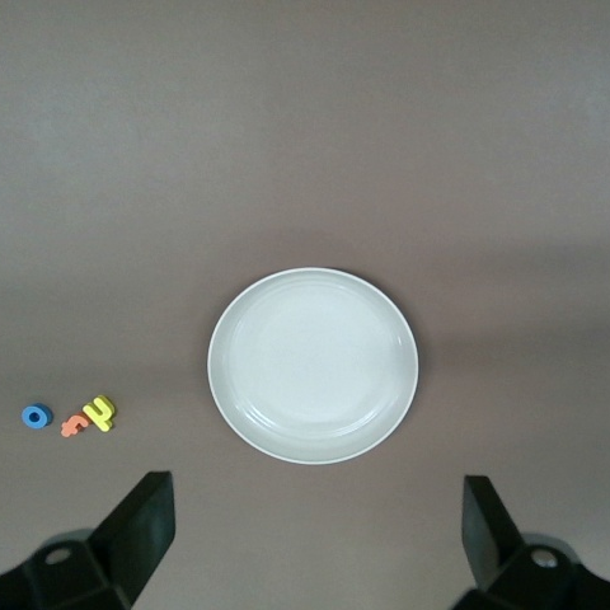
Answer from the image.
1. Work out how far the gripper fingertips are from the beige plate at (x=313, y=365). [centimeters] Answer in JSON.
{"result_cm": 32.1}
